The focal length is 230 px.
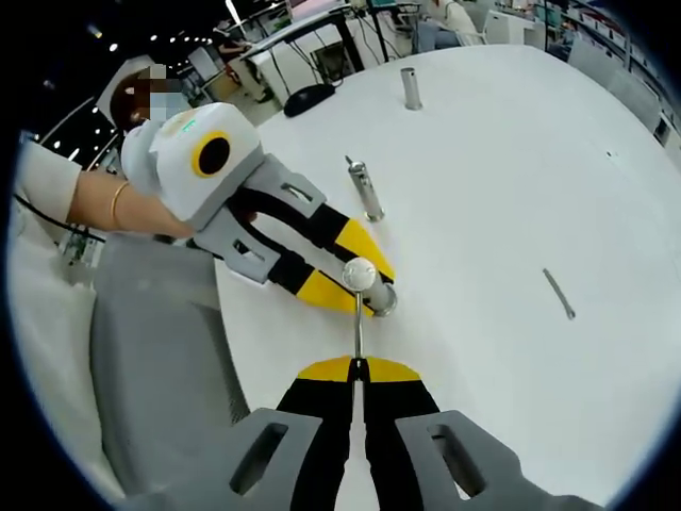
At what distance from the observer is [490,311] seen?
14.5 cm

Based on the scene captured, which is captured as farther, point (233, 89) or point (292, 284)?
point (233, 89)

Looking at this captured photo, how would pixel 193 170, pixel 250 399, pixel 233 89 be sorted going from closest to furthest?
pixel 193 170
pixel 250 399
pixel 233 89

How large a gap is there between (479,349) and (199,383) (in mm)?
283

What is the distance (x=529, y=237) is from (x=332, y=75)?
254.1 centimetres

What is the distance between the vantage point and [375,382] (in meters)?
0.079

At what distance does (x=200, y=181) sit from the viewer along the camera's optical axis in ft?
0.331

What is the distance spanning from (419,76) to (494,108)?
6.76 inches

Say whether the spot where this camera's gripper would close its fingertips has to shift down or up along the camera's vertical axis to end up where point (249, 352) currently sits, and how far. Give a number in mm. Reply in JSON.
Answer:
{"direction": "down", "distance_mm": 31}

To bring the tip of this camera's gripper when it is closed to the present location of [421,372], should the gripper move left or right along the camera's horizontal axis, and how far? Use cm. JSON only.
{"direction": "right", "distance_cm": 4.7}

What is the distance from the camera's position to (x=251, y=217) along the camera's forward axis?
17.9cm

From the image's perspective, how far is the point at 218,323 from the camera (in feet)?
0.793

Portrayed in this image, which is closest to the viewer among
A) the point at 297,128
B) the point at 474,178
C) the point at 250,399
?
the point at 250,399

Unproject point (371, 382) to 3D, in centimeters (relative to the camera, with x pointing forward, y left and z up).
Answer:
(7.9, -0.8, -4.9)

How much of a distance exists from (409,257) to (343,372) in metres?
0.120

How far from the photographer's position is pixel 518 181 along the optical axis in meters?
0.175

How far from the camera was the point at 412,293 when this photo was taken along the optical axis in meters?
0.170

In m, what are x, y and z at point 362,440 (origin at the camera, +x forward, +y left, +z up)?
(0.133, -0.008, -0.142)

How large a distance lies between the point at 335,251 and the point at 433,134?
0.202m

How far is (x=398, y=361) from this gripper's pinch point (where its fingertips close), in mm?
44

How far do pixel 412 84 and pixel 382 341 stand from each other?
0.307m

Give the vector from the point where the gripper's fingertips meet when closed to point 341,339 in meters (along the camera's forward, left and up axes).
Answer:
(0.048, 0.013, -0.003)

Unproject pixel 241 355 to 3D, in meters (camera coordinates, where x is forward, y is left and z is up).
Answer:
(0.194, 0.113, -0.098)

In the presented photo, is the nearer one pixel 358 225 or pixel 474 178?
pixel 358 225

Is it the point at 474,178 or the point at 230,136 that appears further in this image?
the point at 474,178

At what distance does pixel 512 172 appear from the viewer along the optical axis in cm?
18.1

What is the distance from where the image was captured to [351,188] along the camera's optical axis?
9.16 inches
